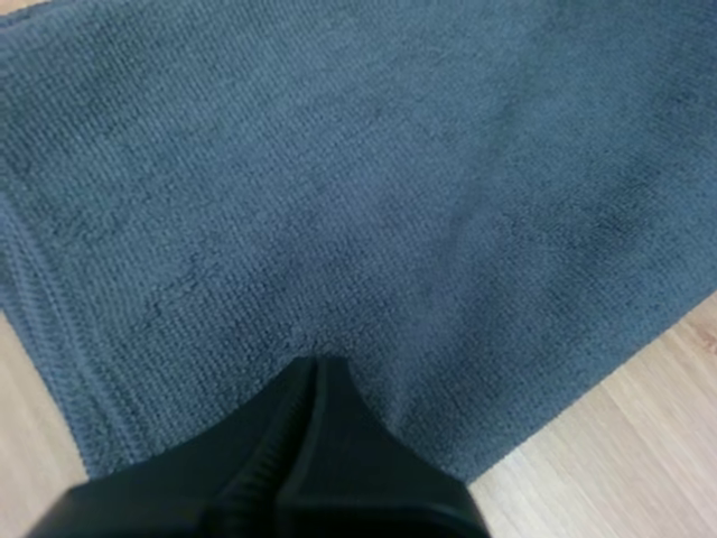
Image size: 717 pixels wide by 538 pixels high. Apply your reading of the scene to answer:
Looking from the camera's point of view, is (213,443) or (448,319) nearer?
(213,443)

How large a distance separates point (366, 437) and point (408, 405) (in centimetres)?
5.4

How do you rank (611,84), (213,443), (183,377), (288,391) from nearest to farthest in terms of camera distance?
(213,443) → (288,391) → (183,377) → (611,84)

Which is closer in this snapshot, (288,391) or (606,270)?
(288,391)

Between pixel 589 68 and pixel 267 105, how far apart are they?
0.117 metres

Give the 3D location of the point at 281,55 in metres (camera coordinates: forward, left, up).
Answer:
(0.149, 0.029, 0.073)

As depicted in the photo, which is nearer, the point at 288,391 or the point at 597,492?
the point at 288,391

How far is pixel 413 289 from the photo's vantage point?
0.447ft

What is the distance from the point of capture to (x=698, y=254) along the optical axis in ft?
0.451

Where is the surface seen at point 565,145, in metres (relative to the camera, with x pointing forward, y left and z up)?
(0.149, -0.069, 0.042)

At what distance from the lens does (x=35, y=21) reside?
0.447 feet

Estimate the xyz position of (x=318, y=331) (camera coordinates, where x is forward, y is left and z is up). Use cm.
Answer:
(13.1, 1.4, -1.9)

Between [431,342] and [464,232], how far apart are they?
0.037 m

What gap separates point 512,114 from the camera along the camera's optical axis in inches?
5.93

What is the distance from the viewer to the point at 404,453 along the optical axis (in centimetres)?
6.9

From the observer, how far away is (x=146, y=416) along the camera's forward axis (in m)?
0.121

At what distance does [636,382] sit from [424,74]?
0.415 feet

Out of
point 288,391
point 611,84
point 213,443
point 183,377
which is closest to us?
point 213,443

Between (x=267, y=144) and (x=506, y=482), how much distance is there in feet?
0.426

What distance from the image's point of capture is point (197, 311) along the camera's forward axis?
129mm

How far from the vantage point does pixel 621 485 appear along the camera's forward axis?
0.133 m

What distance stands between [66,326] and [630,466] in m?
0.175

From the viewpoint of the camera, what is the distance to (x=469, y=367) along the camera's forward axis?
0.429 ft
